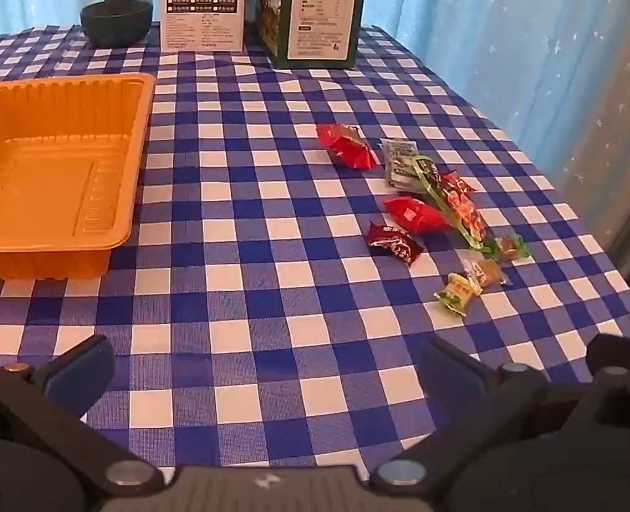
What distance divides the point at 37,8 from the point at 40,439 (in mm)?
1204

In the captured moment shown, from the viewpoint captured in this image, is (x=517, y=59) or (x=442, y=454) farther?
(x=517, y=59)

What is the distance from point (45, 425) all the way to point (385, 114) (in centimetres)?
57.7

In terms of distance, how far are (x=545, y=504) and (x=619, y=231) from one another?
1462 millimetres

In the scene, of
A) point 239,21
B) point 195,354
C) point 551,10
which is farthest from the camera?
point 551,10

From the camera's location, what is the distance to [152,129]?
0.493m

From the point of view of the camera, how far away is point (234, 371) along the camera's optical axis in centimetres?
30.4

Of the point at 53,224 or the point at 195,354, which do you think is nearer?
the point at 195,354

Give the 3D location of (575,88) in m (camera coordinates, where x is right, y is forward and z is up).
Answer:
(0.690, 1.015, 0.417)

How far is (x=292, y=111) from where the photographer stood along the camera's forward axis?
560 mm

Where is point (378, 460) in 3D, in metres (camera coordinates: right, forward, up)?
(0.042, 0.272, -0.129)

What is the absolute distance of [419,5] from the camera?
2.985 ft

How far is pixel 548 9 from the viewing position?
33.06 inches

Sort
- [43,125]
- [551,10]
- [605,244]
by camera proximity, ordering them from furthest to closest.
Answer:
[605,244] → [551,10] → [43,125]

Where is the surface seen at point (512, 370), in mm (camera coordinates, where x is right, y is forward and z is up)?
(43, 93, -25)

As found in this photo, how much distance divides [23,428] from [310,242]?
13.46 inches

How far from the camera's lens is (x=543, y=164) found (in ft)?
3.937

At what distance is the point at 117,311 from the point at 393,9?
86.2cm

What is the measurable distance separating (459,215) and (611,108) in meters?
1.003

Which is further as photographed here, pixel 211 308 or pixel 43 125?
pixel 43 125

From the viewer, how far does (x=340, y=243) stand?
1.337 feet

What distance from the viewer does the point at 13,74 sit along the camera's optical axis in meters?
0.562

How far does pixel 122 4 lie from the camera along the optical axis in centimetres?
64.0
